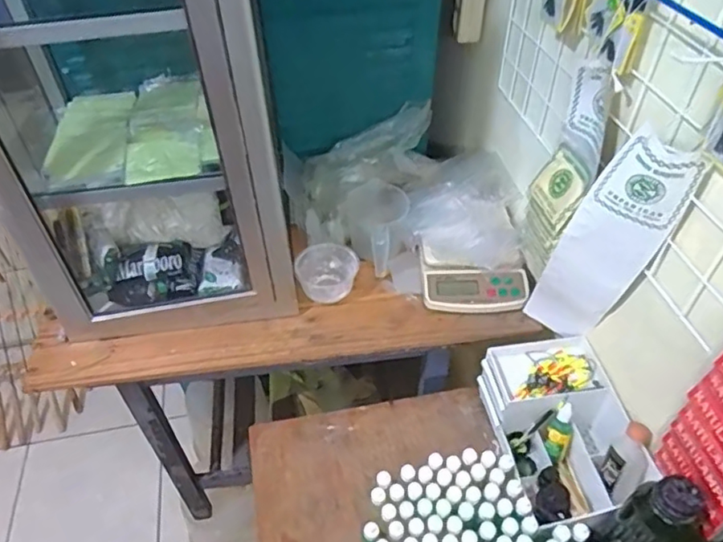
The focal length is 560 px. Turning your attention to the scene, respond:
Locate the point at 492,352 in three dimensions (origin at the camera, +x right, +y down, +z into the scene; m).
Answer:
(0.183, 0.114, 0.804)

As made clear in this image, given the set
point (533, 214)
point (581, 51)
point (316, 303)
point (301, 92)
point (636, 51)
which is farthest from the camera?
point (301, 92)

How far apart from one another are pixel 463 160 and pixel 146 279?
59.5 cm

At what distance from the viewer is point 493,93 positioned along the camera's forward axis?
3.303 feet

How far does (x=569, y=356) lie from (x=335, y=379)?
0.567 m

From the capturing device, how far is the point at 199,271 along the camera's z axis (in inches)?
34.93

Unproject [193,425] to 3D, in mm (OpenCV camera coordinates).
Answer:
(-497, 457, 1635)

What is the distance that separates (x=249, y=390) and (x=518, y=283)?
691mm

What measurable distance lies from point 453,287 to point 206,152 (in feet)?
1.359

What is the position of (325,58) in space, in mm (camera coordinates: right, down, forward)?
(-60, -351, 929)

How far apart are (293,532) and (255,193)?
17.32 inches

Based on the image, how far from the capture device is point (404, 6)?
89.3 cm

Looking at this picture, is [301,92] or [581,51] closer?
[581,51]

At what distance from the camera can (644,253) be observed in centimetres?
62.6

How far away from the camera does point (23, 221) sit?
1426mm

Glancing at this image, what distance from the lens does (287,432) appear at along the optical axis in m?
0.829

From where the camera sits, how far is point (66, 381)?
80.5cm

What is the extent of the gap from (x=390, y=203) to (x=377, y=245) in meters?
0.132

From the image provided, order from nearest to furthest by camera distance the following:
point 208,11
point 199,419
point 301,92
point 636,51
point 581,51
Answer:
1. point 208,11
2. point 636,51
3. point 581,51
4. point 301,92
5. point 199,419

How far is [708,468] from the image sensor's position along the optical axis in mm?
573

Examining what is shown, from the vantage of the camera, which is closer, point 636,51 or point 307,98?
point 636,51

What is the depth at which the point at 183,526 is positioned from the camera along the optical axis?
55.47 inches

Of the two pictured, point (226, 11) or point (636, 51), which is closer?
point (226, 11)
